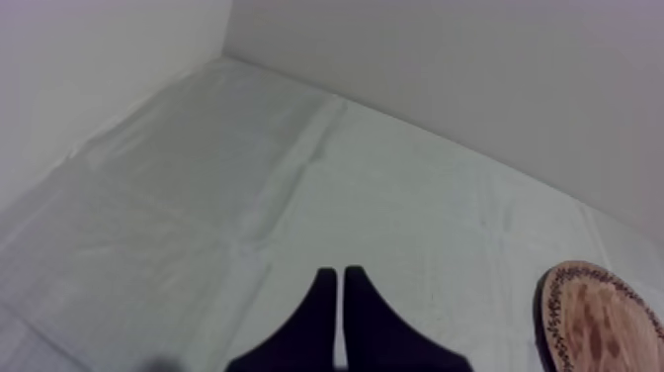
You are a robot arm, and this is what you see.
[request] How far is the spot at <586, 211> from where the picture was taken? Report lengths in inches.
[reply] 24.9 inches
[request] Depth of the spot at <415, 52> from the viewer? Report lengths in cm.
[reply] 60.7 centimeters
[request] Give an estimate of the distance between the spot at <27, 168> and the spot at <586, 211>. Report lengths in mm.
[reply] 893 millimeters
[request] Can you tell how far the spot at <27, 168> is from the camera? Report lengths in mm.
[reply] 317 millimeters
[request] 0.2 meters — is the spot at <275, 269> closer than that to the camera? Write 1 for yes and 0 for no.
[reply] 0
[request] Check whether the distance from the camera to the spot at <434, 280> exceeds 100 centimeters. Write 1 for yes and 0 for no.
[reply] 0
